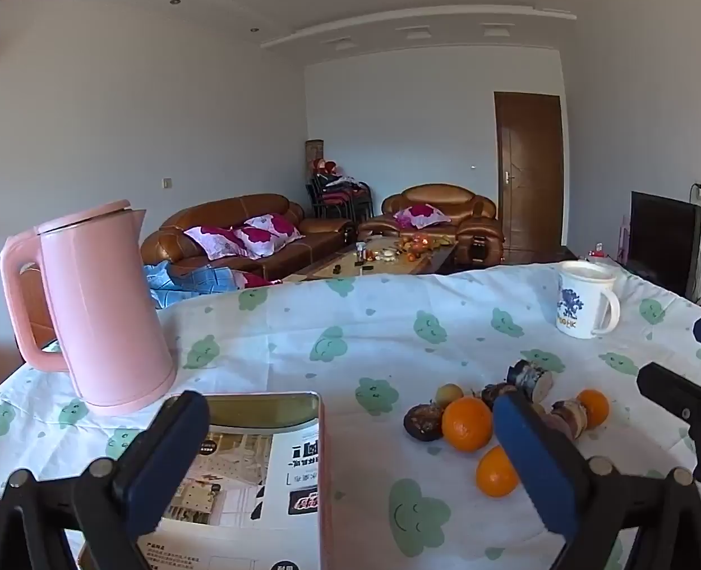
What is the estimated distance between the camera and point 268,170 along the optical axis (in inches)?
151.44

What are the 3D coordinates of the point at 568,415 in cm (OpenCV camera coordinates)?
(18.4, 10.9, 23.1)

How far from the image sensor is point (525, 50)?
10.526ft

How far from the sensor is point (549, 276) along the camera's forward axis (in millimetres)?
526

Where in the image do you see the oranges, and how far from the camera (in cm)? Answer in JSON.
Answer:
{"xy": [465, 423], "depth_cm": 24.8}

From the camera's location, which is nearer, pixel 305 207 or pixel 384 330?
pixel 384 330

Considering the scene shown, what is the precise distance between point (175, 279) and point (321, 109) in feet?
12.96

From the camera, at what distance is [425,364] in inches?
15.43

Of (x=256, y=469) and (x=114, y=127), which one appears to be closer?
(x=256, y=469)

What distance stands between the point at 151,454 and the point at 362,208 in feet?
14.10

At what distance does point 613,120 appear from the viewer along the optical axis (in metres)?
2.12

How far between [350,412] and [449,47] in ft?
15.55

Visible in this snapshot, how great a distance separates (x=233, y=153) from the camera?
3.27 metres

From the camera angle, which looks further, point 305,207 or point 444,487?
point 305,207

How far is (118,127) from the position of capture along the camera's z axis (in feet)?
6.63

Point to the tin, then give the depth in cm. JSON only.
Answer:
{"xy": [258, 501], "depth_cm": 21.4}

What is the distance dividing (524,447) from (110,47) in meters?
3.22

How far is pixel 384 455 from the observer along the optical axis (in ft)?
0.86

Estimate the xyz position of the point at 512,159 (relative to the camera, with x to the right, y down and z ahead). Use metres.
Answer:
(2.027, -1.589, 3.751)
